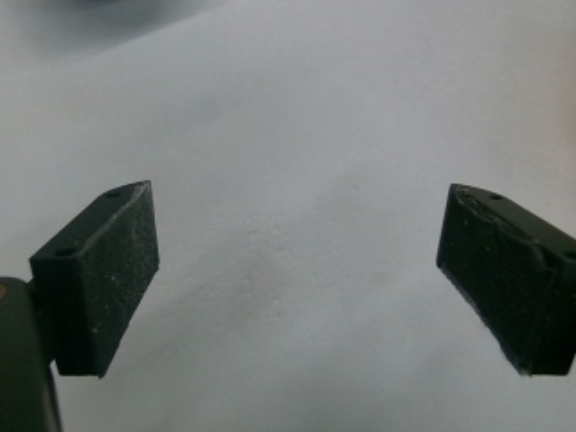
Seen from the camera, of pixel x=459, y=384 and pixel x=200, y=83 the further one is pixel x=200, y=83.
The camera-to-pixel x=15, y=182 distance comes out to 14.8cm.
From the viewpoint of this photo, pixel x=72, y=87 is 16.8cm away.
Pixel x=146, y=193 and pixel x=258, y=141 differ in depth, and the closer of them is pixel x=146, y=193.
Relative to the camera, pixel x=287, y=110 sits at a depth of 17.4cm.
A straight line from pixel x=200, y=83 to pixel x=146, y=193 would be 9.4cm long.
